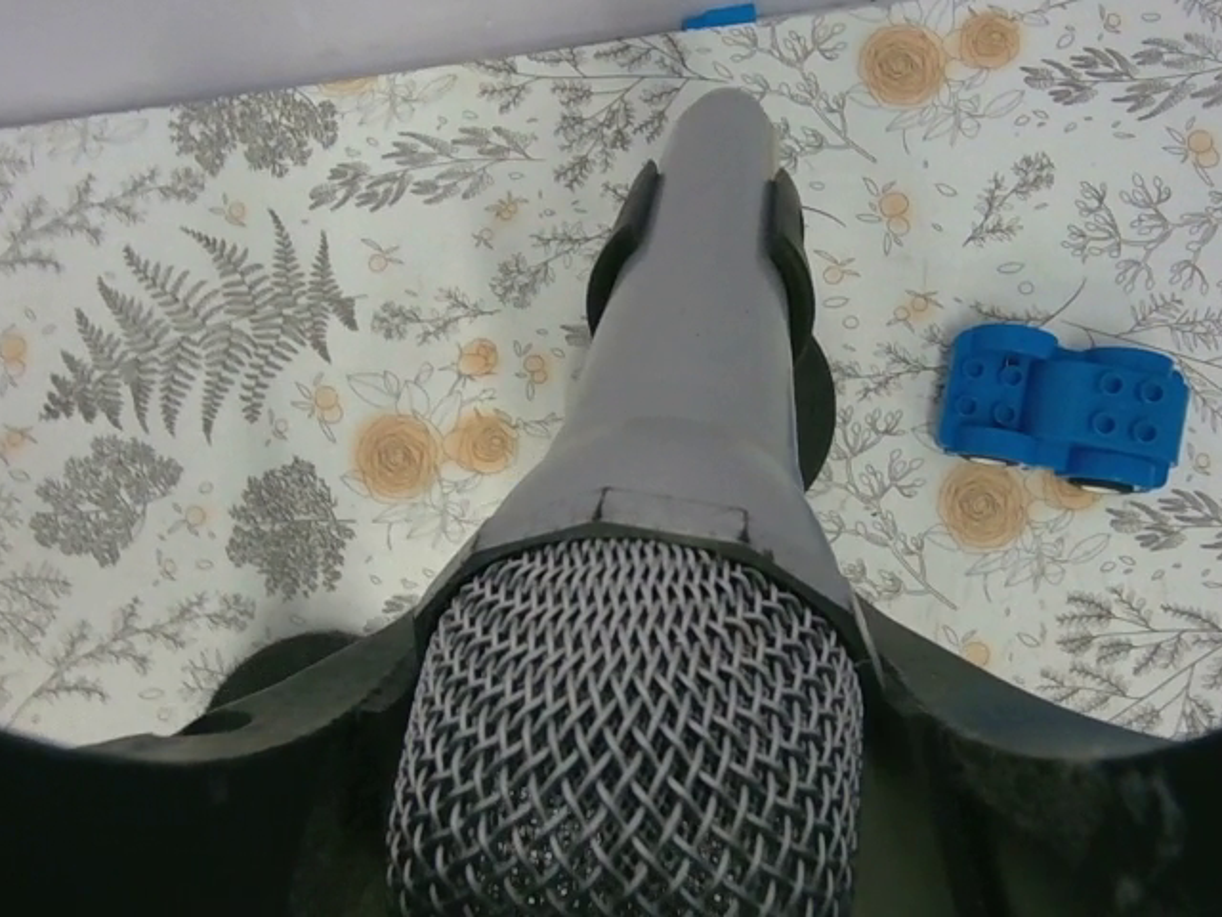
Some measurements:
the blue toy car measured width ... 4.8 cm
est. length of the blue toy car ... 9.2 cm
